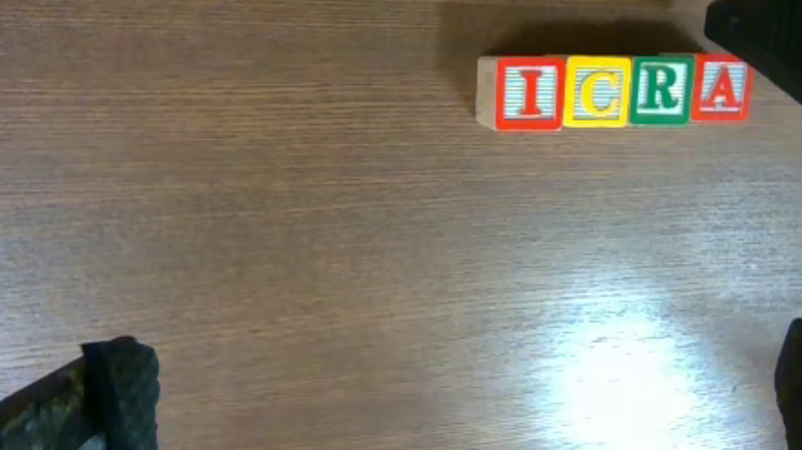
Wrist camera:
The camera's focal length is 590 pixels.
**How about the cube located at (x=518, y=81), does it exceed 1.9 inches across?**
no

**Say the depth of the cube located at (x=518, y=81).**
around 9.6 inches

